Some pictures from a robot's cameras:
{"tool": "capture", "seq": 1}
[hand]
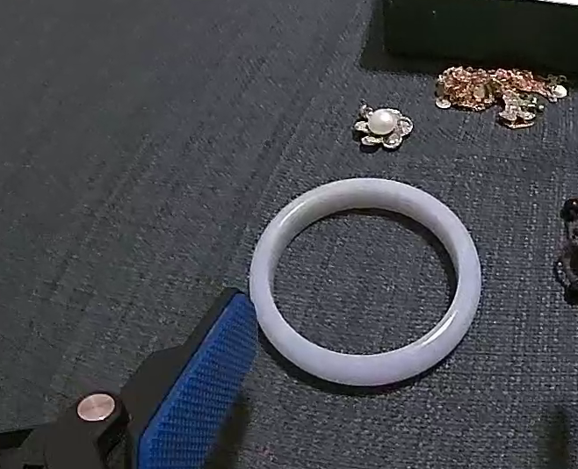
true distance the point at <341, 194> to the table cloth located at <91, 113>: 12.6 cm.
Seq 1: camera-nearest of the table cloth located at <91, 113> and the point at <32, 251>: The point at <32, 251>.
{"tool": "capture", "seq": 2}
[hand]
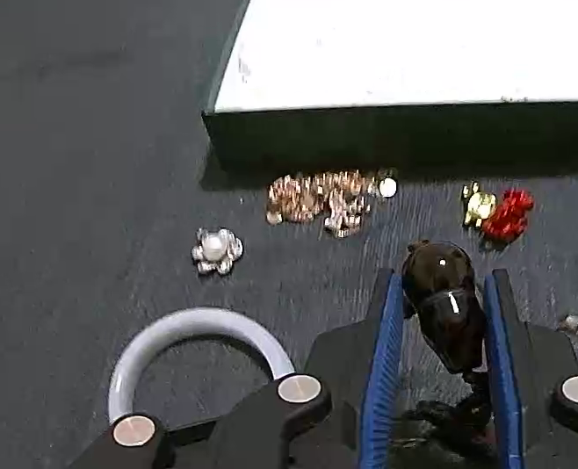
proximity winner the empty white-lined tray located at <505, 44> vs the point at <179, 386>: The point at <179, 386>.
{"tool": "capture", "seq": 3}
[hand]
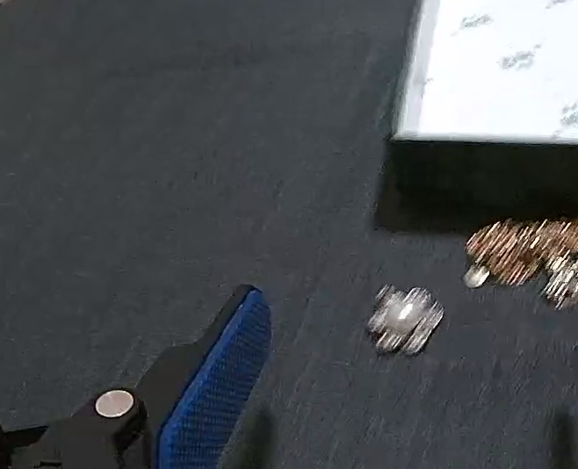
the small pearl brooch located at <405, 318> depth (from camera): 16.3 cm.
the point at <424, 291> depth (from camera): 17.2 cm.
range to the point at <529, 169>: 16.0 cm.
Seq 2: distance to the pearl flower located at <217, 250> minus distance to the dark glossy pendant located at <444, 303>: 10.3 cm.
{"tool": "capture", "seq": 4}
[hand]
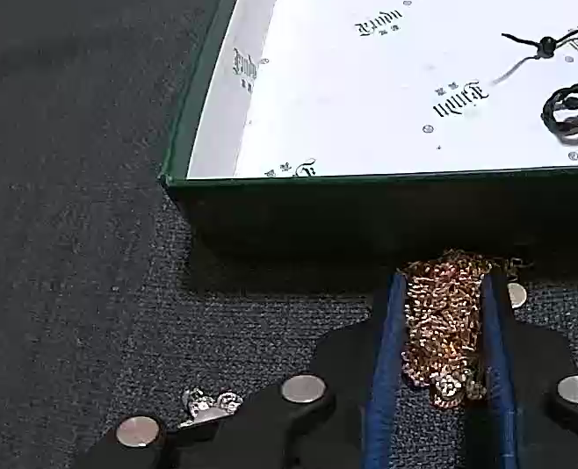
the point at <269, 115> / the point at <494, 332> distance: 10.5 cm.
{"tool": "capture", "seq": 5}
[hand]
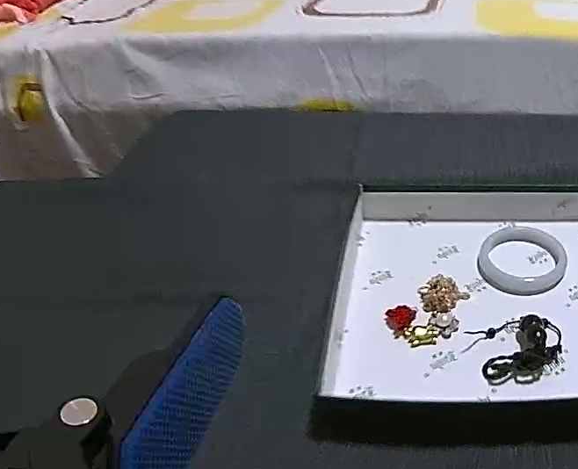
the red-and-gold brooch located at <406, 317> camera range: 36.7 cm.
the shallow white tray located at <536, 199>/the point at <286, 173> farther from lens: The point at <286, 173>.
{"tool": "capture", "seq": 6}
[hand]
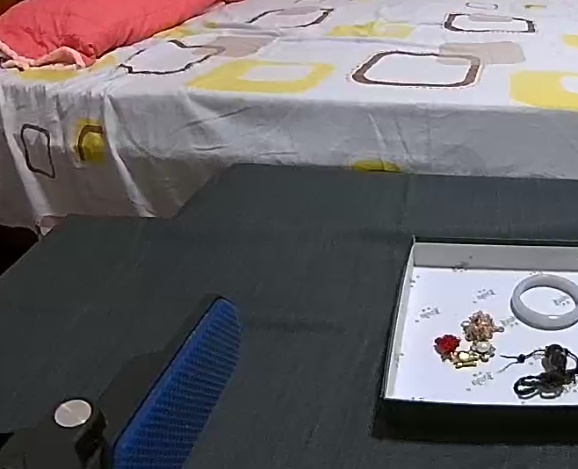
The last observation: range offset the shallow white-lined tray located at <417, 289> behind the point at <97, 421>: 42.5 cm.
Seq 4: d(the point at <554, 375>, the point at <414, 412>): 4.3 cm.
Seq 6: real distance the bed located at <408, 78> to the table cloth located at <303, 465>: 68.6 cm.
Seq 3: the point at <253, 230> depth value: 20.7 cm.
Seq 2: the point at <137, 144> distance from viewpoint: 27.2 cm.
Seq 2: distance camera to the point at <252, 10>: 29.8 cm.
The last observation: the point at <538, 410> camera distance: 32.8 cm.
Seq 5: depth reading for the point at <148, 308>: 42.0 cm.
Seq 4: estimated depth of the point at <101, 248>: 15.9 cm.
